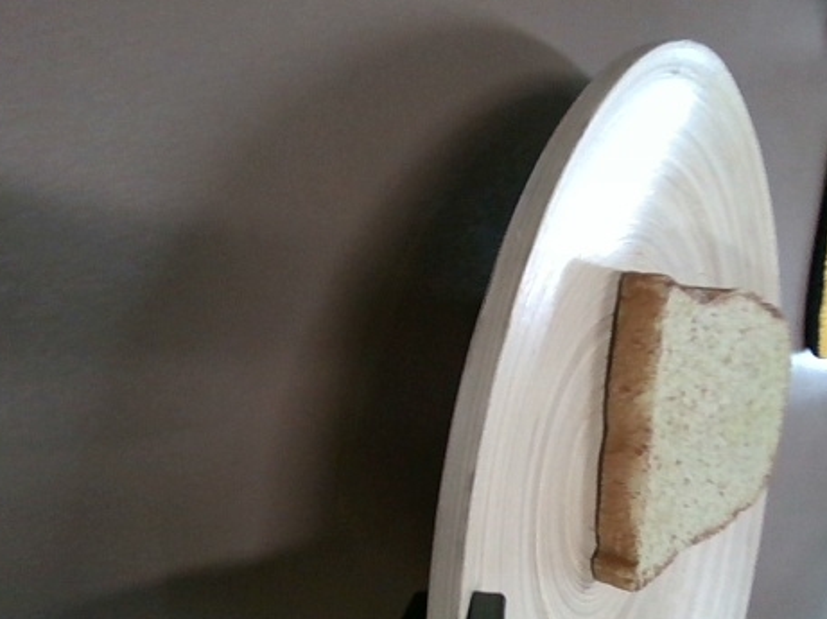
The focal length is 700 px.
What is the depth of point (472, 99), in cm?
20.2
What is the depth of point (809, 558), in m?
0.771
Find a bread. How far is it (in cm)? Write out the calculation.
Position in the image: (698, 354)
Endpoints: (677, 554), (708, 290)
Apparent span = √((708 − 677)² + (554 − 290)²) = 266 px
Physical span ≈ 10.3 cm
Distance = focal length × physical span / apparent span = 700 × 10.3 / 266 = 27.1 cm
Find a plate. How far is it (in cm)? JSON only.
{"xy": [646, 182], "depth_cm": 23.4}
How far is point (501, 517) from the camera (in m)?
0.202
